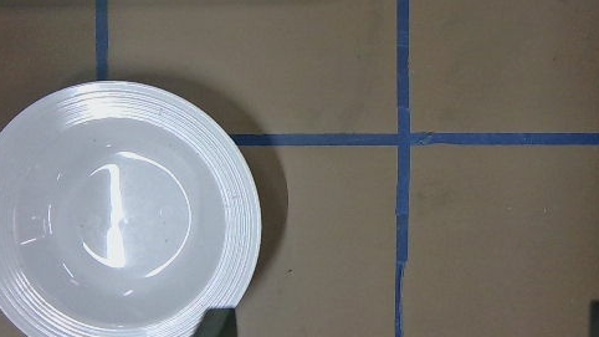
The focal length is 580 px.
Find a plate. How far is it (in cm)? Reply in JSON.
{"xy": [117, 225], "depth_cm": 47.0}
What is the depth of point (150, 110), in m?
0.441
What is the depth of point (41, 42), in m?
0.466
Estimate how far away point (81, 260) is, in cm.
46.7
